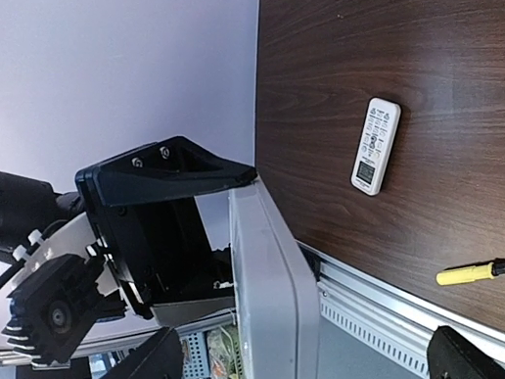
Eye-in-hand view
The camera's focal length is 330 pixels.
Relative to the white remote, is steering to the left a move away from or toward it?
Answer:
away from
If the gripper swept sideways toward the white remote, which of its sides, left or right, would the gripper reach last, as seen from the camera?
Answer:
right
